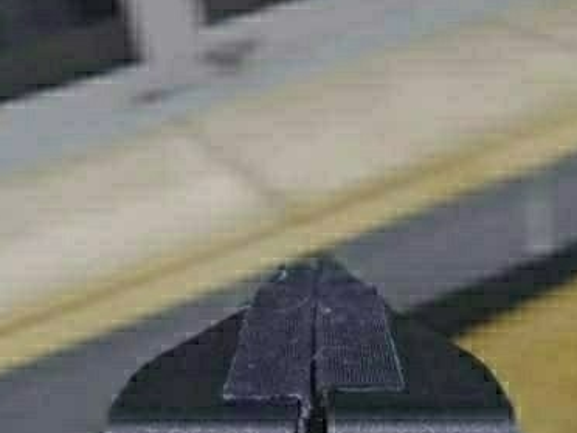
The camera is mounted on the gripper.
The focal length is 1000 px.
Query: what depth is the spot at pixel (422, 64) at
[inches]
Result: 75.0 inches
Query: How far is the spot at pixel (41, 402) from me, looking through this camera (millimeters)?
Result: 1810 millimeters
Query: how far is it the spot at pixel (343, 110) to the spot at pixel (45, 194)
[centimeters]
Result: 52.8 centimeters
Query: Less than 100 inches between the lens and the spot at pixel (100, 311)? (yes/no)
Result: yes
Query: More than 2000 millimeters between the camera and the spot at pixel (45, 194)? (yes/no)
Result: no
